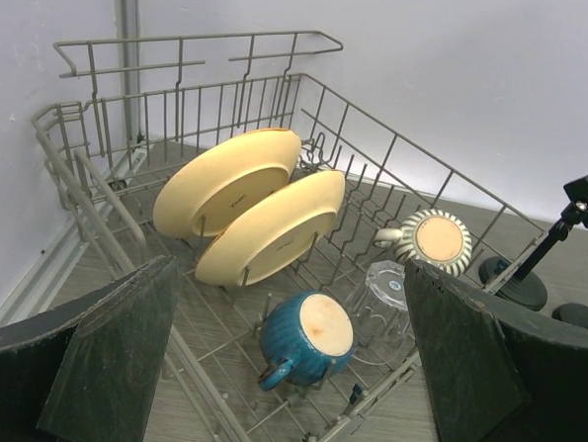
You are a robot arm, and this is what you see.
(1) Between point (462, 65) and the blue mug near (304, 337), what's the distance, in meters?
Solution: 0.578
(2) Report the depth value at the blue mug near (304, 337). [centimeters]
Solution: 34.0
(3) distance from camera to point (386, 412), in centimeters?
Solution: 43.0
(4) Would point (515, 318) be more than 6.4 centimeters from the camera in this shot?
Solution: Yes.
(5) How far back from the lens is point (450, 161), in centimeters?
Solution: 79.5
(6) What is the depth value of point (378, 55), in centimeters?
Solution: 67.1
